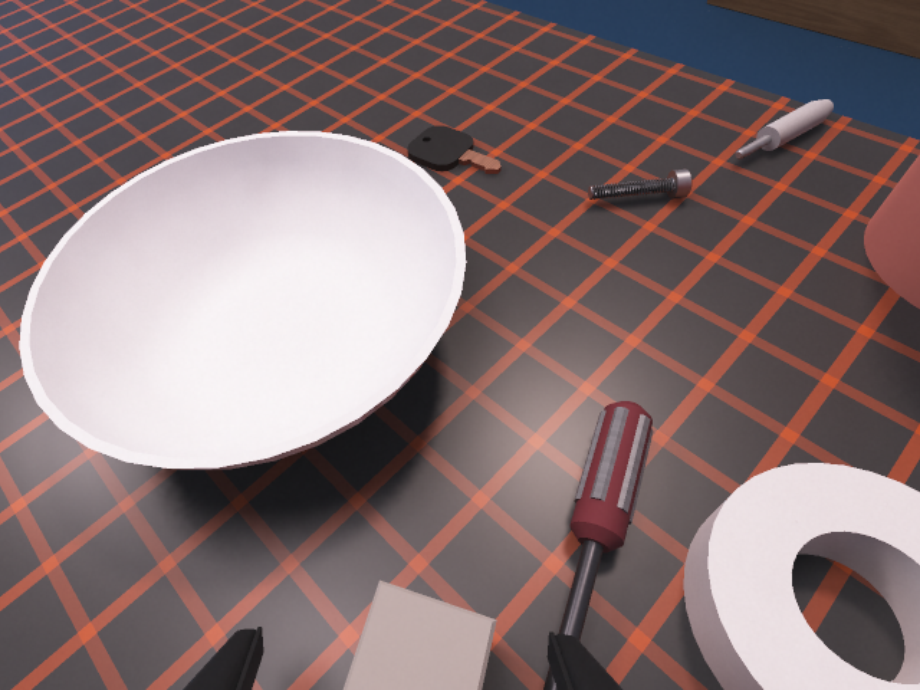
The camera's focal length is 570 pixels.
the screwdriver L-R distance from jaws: right: 0.054 metres
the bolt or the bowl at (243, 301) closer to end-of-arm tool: the bowl
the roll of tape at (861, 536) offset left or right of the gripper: right: 0.111 metres
